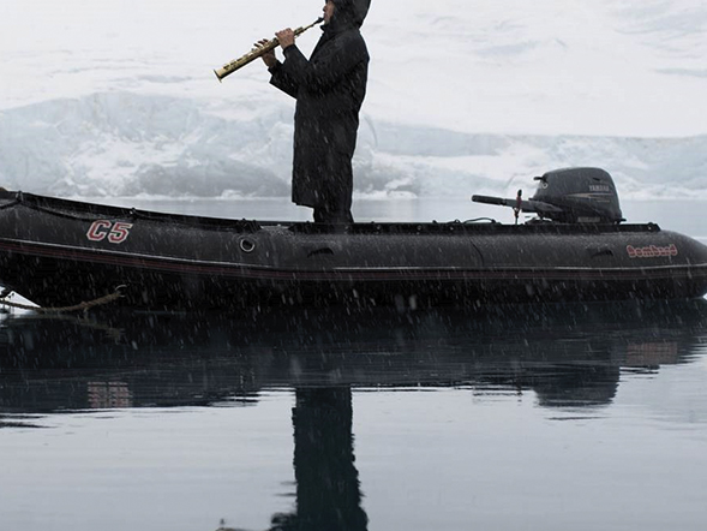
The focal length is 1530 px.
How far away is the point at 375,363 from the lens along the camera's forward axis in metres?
10.3

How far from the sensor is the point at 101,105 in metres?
67.7

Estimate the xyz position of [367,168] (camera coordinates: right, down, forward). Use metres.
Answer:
(0.62, -4.17, 66.02)

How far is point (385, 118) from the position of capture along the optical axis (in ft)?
238

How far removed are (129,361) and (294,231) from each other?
9.26 feet

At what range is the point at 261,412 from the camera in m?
8.00

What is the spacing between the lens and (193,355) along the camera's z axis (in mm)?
10751

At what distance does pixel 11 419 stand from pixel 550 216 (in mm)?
8253

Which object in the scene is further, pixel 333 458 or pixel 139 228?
pixel 139 228

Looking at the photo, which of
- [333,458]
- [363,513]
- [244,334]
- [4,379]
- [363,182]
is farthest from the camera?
[363,182]

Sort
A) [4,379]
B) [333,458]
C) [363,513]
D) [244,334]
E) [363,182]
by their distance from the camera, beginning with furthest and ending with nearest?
[363,182], [244,334], [4,379], [333,458], [363,513]

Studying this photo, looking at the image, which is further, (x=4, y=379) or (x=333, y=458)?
(x=4, y=379)

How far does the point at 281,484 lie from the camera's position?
6.03m

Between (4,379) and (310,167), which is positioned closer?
(4,379)

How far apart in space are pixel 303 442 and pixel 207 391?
74.7 inches

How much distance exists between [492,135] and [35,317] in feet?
198

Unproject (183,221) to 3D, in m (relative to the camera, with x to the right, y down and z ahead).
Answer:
(-1.42, -0.36, 12.70)

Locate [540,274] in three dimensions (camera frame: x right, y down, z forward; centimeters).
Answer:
(168, 8, 1377)

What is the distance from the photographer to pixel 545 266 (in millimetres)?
13823

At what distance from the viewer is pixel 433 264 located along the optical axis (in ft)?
43.0

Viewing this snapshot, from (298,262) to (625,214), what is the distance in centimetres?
4089

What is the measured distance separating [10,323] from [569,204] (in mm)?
5429

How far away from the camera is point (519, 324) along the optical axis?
13.1 metres
